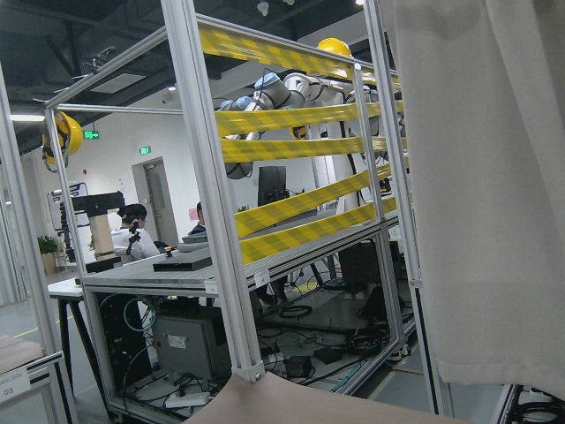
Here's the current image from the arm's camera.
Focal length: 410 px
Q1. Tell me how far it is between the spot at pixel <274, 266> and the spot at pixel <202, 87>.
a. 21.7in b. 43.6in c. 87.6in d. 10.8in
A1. b.

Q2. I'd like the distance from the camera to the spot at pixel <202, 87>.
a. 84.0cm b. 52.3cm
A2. b.

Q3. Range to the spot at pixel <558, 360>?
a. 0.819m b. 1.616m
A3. a.

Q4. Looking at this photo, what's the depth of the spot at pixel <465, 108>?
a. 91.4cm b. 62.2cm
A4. a.

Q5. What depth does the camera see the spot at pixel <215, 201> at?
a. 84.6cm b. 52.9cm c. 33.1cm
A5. b.

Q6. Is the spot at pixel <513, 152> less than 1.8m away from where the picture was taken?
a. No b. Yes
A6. b.

